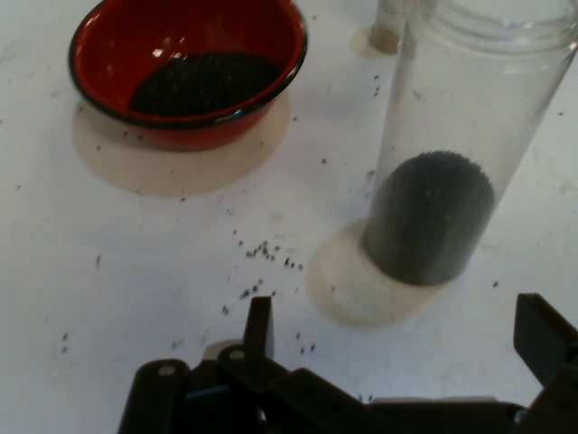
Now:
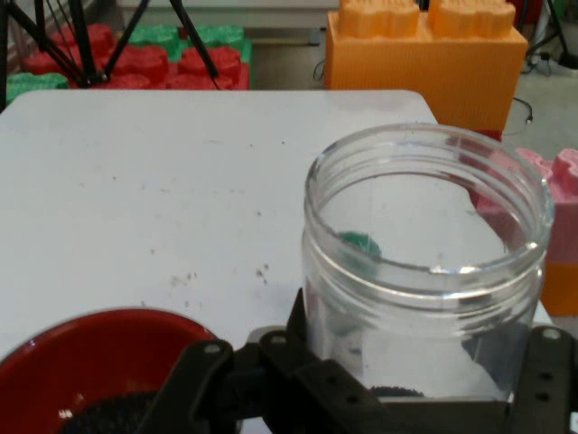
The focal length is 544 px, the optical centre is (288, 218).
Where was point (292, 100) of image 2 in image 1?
out of view
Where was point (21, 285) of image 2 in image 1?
out of view
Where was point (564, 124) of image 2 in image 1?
out of view
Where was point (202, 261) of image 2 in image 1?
out of view
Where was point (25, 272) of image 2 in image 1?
out of view
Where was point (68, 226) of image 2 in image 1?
out of view
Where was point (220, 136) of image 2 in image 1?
out of view
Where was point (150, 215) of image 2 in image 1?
out of view
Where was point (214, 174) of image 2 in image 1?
out of view
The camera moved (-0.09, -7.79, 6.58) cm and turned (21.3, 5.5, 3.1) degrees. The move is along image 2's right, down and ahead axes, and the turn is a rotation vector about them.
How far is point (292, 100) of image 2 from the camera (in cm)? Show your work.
Same point in image 1: out of view, so can't triangulate
Estimated depth: about 79.2 cm
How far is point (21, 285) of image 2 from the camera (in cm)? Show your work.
Same point in image 1: out of view, so can't triangulate
Estimated depth: about 47.3 cm
